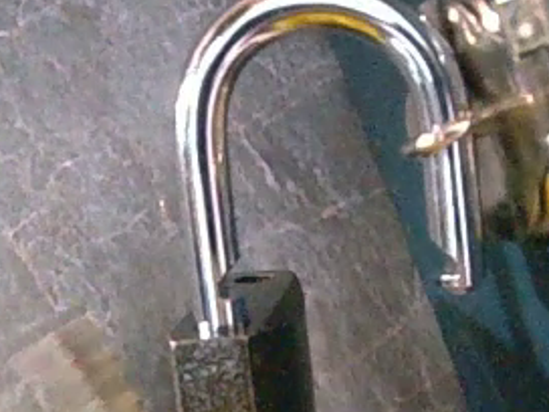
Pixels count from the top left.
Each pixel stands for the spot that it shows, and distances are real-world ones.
Going straight from the spot at pixel x=394, y=322 to the spot at pixel x=291, y=152 covers 28 mm.
The spot at pixel x=291, y=152 sits 112 mm from the camera.
The z-distance from the camera to the spot at pixel x=77, y=106 is 108 mm.
From the viewpoint of this photo, the spot at pixel x=285, y=406 is 76 mm away.
The spot at pixel x=265, y=108 lies at roughly 112 mm from the camera.
